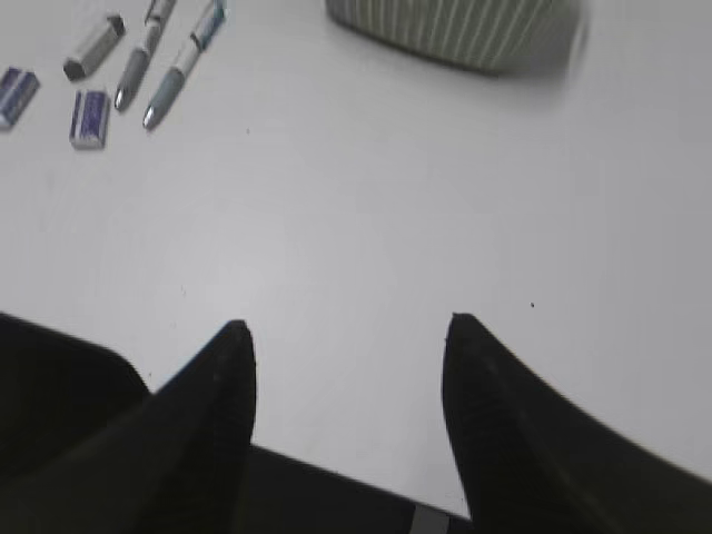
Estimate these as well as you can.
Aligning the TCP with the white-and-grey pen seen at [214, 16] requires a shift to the left.
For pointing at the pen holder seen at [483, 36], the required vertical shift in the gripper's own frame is up.
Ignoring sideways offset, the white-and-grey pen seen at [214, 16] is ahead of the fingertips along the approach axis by 0.39 m.
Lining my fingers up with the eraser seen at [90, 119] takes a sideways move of 0.18 m left.
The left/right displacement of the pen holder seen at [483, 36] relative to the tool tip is 0.10 m right.
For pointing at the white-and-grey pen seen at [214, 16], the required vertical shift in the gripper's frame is up.
